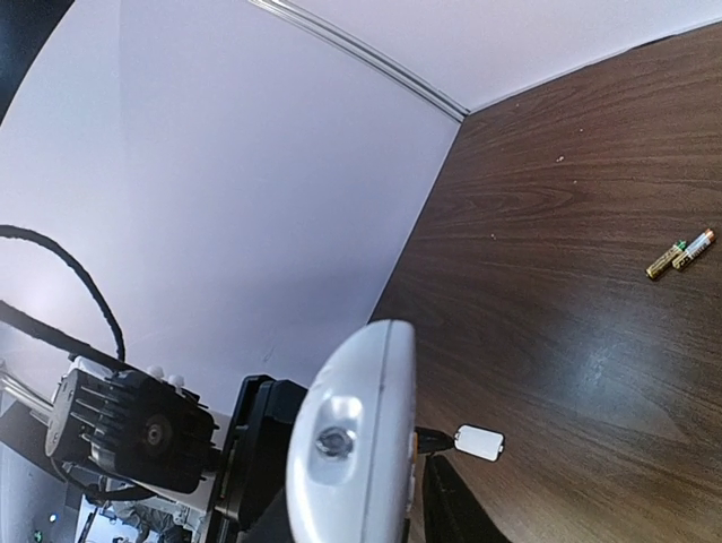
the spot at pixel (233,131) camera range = 70.5 cm.
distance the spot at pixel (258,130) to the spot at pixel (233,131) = 5.1 cm.
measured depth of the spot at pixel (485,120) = 68.7 cm.
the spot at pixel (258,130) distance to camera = 71.9 cm.
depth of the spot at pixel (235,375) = 75.3 cm.
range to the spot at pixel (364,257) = 79.7 cm.
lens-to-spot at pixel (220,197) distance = 71.2 cm.
